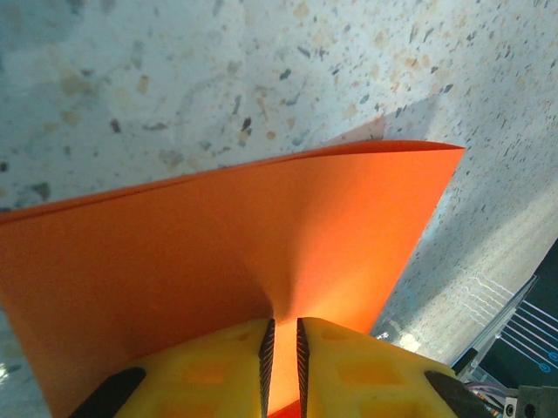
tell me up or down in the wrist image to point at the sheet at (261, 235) up
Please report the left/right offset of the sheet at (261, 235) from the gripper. left: 5 mm
